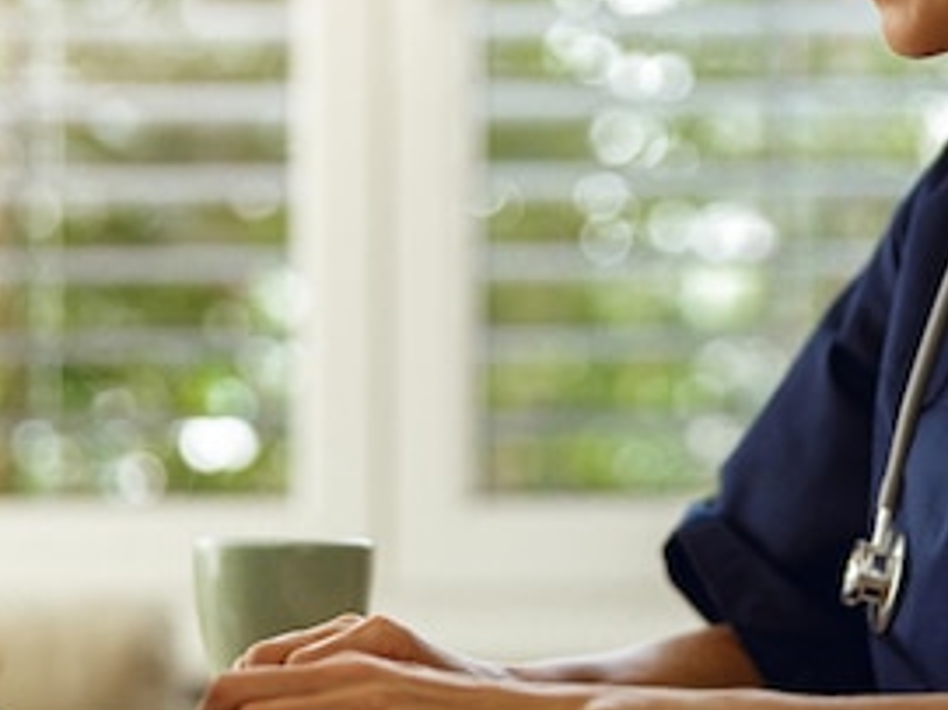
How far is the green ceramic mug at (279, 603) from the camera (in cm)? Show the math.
Endpoints: (194, 605), (370, 605)
Real size ≈ 8.6 cm
Size in pixels = 370 - 194 = 176 px
Focal length ≈ 2930 px
Depth = focal length × real size / size in pixels = 2930 × 8.6 / 176 = 143.2 cm
